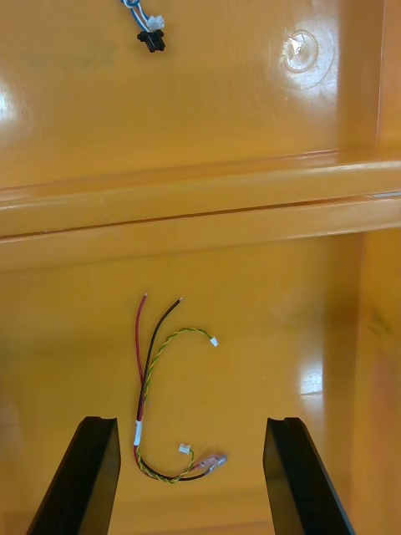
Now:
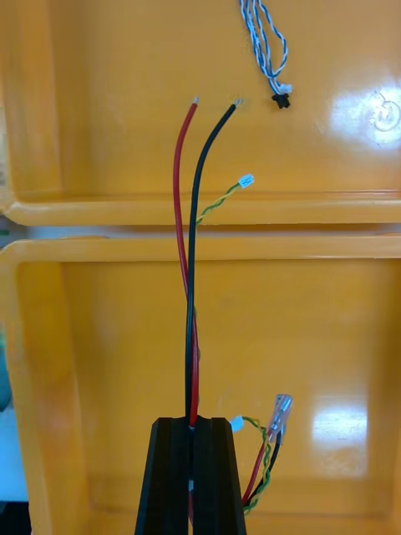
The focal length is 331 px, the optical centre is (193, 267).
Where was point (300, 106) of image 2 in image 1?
[182, 48]
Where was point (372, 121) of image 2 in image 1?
[281, 60]
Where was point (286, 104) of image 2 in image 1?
[161, 46]
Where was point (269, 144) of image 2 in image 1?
[149, 104]
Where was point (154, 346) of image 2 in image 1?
[52, 374]
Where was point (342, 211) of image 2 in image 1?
[231, 191]
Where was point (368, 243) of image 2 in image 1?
[273, 233]
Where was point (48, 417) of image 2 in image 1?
out of view
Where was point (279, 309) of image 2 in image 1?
[196, 314]
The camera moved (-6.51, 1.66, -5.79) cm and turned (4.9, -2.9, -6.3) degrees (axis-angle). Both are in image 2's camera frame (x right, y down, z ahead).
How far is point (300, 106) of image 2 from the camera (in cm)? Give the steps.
Match in image 1: (182, 48)
Lens distortion: small
Corrected for the turn = (182, 48) rotated by (-4.9, 2.9, 6.3) degrees = (220, 87)
Parallax in x = 220 - 300 = -80 px
Pixels from centre = 220 - 193 = 27 px
Depth = (focal length * move right - pixels from centre * move ahead) / parallax = (331 * (-6.51) - 27 * (-5.79)) / (-80) = (-2154.81 - (-156.33)) / (-80) = -1998.48 / (-80) = 25.0 cm
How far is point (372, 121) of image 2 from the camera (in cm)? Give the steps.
Match in image 1: (281, 60)
Lens distortion: small
Corrected for the turn = (281, 60) rotated by (-4.9, 2.9, 6.3) degrees = (315, 106)
Parallax in x = 315 - 372 = -57 px
Pixels from centre = 315 - 193 = 122 px
Depth = (focal length * move right - pixels from centre * move ahead) / parallax = (331 * (-6.51) - 122 * (-5.79)) / (-57) = (-2154.81 - (-706.38)) / (-57) = -1448.43 / (-57) = 25.4 cm
